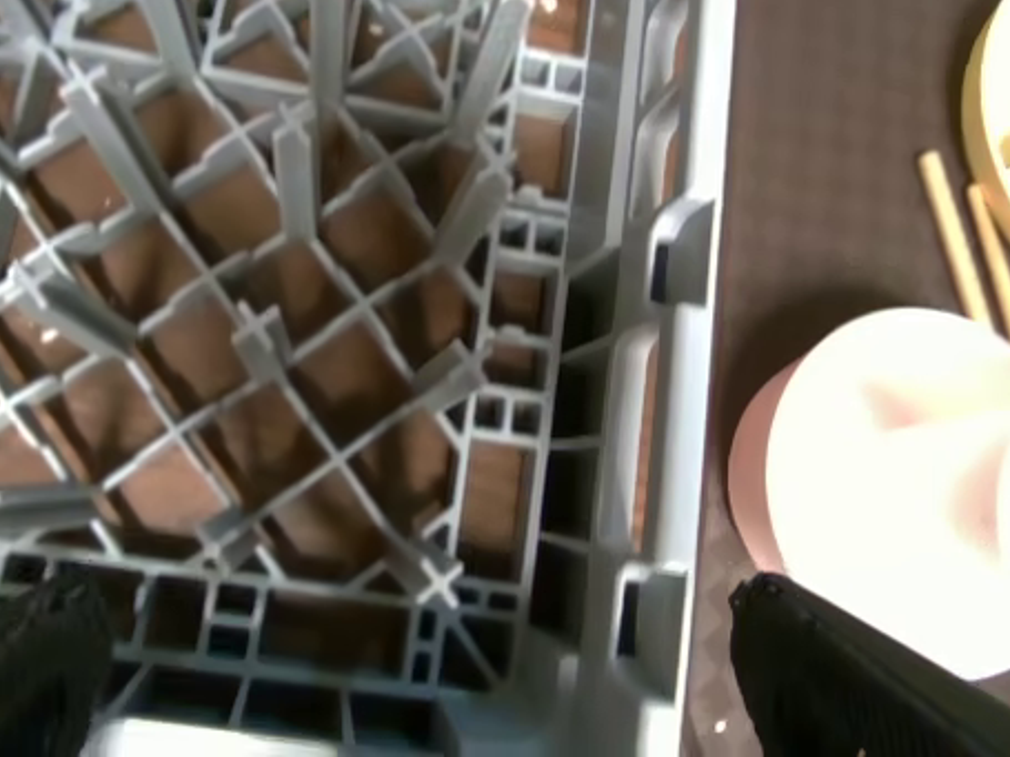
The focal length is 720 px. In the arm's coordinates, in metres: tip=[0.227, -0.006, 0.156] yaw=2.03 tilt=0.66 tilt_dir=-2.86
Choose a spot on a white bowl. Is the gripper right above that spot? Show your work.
White bowl: at (909, 480)
Going straight down, the gripper lands at: (345, 541)
Gap right in the image ≈ 0.167 m
Gap up in the image ≈ 0.022 m
Image right, in the arm's axes = (cos(yaw), sin(yaw)) = (cos(2.03), sin(2.03)) = (-0.443, 0.896)
Image up, in the arm's axes = (-sin(yaw), cos(yaw)) = (-0.896, -0.443)
Move = gap right × image right + gap up × image up = 0.167 × (-0.443, 0.896) + 0.022 × (-0.896, -0.443) = (-0.094, 0.140) m
Goal = tip + move = (0.227, -0.006) + (-0.094, 0.140) = (0.133, 0.134) m
Distance to move = √((-0.094)² + 0.140²) = 0.169 m
Lined up (within 0.02 m)? 0.169 ≥ 0.02, so no
